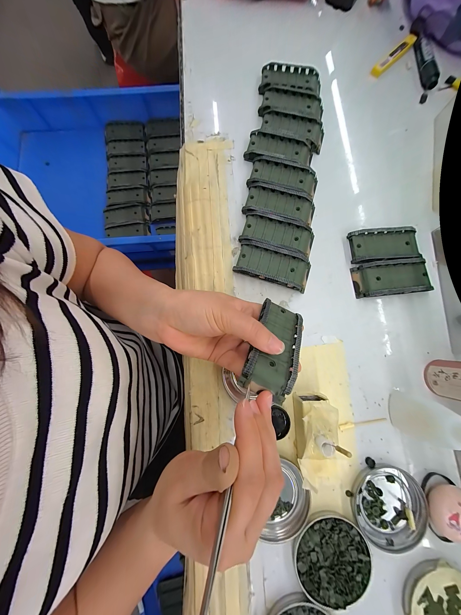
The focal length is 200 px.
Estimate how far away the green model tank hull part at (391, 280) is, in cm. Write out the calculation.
Edge pixels: (352, 282), (428, 274)
Physical size parallel to the image plane ≈ 10.1 cm
Size in the image = √((428 − 352)² + (282 − 274)²) = 76 px
Distance = focal length × physical size / size in the image = 200 × 10.1 / 76 = 26.6 cm
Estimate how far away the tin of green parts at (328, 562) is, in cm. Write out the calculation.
Edge pixels: (331, 514), (331, 610)
Physical size parallel to the image plane ≈ 10.0 cm
Size in the image = 610 − 514 = 96 px
Distance = focal length × physical size / size in the image = 200 × 10.0 / 96 = 20.8 cm
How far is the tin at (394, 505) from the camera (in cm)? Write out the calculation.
Edge pixels: (389, 465), (389, 553)
Physical size parallel to the image plane ≈ 9.7 cm
Size in the image = 553 − 465 = 88 px
Distance = focal length × physical size / size in the image = 200 × 9.7 / 88 = 22.0 cm
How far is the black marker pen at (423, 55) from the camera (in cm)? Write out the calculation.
Edge pixels: (418, 17), (432, 89)
Physical size parallel to the image plane ≈ 12.3 cm
Size in the image = √((432 − 418)² + (89 − 17)²) = 73 px
Distance = focal length × physical size / size in the image = 200 × 12.3 / 73 = 33.7 cm
